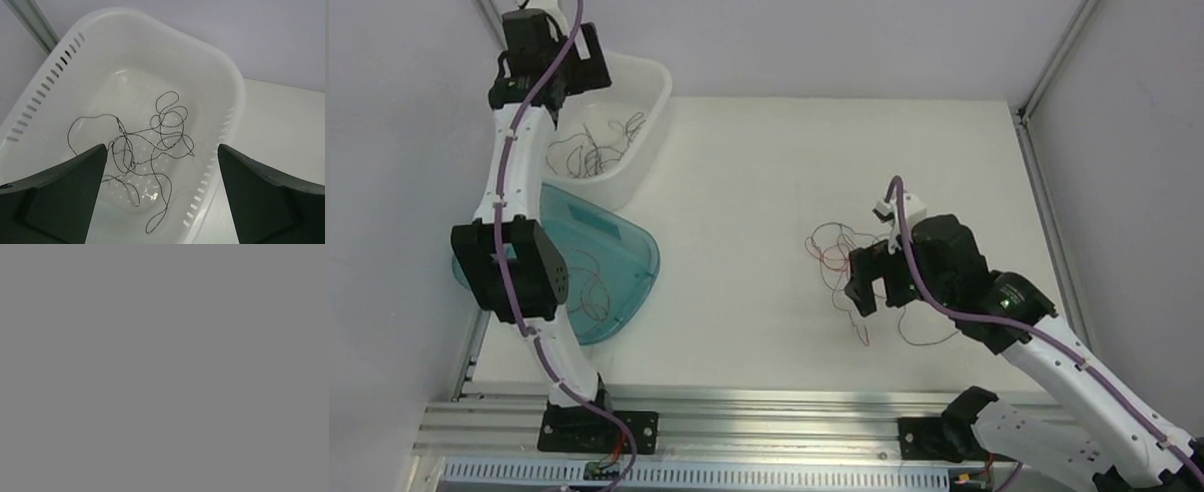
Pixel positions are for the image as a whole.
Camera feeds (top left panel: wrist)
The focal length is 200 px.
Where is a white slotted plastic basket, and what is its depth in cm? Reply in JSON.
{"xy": [226, 76], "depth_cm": 32.1}
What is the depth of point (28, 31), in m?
0.372
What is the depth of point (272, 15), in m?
0.286
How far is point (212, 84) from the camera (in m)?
0.353
